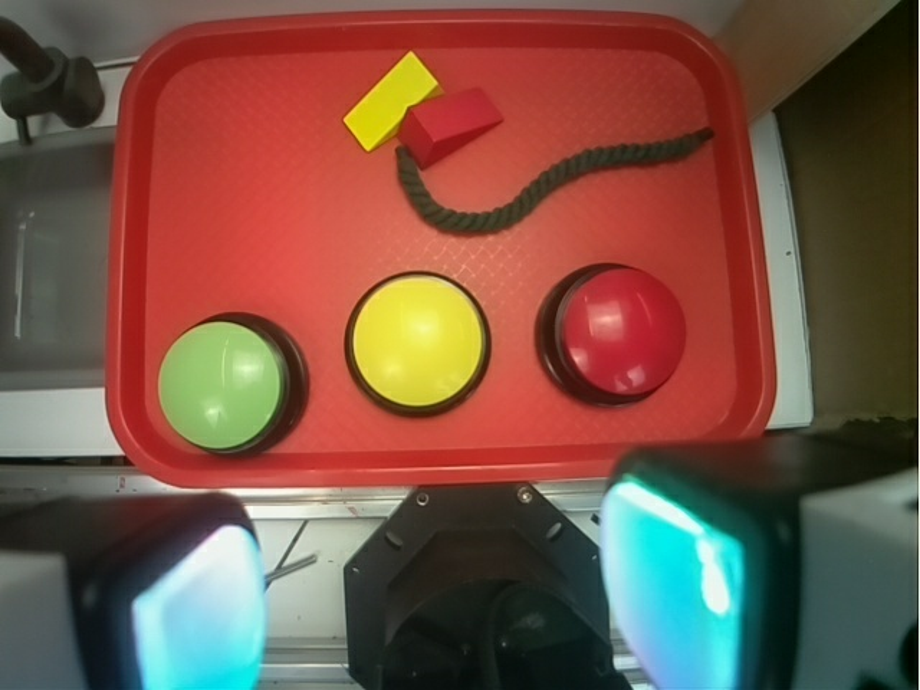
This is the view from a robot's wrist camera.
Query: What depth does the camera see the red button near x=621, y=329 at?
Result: 26.4cm
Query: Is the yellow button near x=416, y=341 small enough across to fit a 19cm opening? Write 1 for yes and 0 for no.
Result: 1
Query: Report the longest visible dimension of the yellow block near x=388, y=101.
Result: 6.3cm
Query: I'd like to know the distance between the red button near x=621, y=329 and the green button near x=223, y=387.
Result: 22.0cm
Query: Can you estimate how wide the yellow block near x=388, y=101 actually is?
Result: 2.5cm
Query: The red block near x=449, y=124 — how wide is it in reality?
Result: 3.4cm
